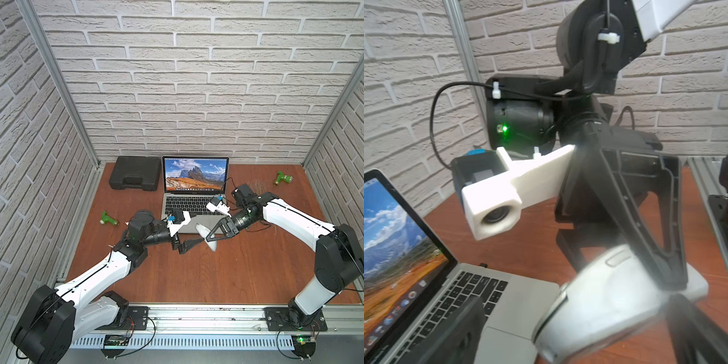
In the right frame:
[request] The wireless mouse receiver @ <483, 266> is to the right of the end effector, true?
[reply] no
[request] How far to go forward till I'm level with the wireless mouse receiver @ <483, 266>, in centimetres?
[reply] about 22.8 cm
